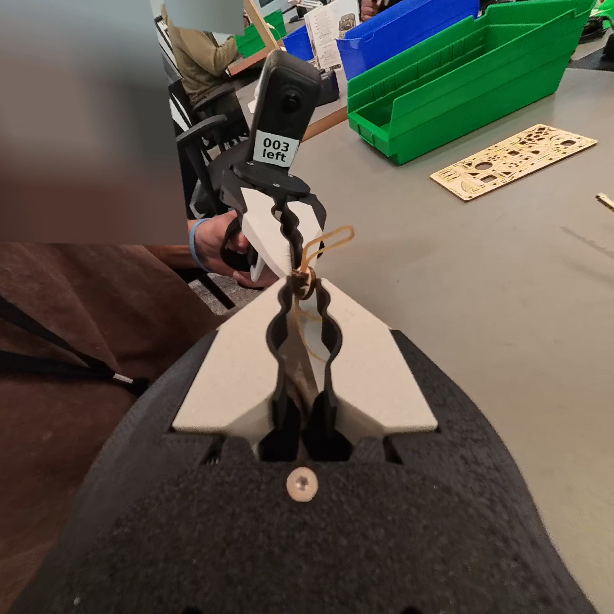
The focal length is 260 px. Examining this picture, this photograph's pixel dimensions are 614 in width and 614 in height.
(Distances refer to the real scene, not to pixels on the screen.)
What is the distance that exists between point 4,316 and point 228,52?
2113 mm

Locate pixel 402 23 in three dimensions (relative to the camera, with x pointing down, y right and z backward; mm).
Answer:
(-661, 224, -602)

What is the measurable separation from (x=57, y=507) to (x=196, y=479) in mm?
155

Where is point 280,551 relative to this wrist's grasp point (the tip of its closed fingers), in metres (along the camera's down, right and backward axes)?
(0.055, -0.003, 0.111)

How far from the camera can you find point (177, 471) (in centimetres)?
5.5

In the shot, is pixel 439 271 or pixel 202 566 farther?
pixel 439 271

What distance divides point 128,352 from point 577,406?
14.43 inches

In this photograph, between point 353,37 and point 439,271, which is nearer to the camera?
point 439,271

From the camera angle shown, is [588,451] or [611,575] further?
[588,451]

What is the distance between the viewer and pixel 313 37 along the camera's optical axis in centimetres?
90.8

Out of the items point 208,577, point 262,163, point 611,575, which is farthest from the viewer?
point 262,163

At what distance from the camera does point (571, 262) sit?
24.4 cm

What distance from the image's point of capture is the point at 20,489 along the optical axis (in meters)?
0.126

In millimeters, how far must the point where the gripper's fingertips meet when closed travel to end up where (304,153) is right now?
601

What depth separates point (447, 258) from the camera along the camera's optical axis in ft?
0.978

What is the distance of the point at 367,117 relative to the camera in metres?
0.547

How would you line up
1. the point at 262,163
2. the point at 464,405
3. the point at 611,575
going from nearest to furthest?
the point at 464,405 → the point at 611,575 → the point at 262,163

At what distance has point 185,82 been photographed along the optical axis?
1719 mm

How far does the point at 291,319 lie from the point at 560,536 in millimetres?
271

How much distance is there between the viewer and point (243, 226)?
0.184 m

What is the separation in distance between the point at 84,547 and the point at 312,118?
2.849 ft

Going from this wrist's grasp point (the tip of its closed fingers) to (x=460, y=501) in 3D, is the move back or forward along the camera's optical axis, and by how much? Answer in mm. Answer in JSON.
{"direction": "back", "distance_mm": 105}

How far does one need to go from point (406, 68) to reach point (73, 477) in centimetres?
74.2

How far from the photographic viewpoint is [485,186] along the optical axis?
13.40 inches

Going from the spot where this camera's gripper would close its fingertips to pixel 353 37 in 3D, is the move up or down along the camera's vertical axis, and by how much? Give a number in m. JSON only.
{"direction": "up", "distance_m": 0.762}

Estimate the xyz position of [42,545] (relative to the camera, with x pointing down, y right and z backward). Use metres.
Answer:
(0.115, -0.128, -0.124)

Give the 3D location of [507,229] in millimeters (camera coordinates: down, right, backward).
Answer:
(-88, 227, -292)
